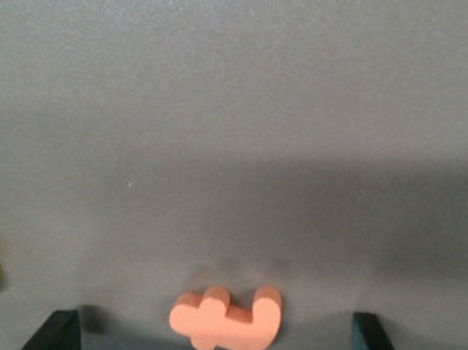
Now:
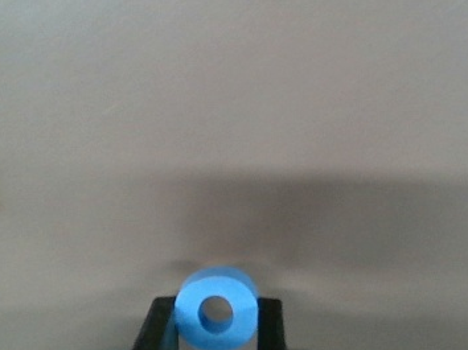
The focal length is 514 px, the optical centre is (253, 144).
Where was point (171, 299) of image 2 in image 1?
on the gripper
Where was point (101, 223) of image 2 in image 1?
[110, 307]
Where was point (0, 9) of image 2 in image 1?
[8, 77]
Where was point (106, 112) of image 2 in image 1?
[117, 190]
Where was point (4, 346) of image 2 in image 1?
out of view
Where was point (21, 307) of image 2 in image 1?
out of view
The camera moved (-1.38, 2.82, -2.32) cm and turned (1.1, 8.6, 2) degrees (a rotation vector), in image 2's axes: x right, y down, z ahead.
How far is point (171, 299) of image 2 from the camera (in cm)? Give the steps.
Same point in image 1: it moves with the camera, so can't triangulate
Depth: about 15.6 cm
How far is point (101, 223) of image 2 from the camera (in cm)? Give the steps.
Same point in image 1: (110, 307)
Lens distortion: small
With the camera's turn undone = (110, 307) rotated by (-1.1, -8.6, -2) degrees = (28, 334)
Shift in y = 334 - 223 = 111 px
Pixels from centre = 334 - 144 = 190 px
Depth = (focal length * move down - pixels from centre * move ahead) / shift = (514 * 2.82 - 190 * (-2.32)) / 111 = (1449.48 - (-440.8)) / 111 = 1890.28 / 111 = 17.0 cm
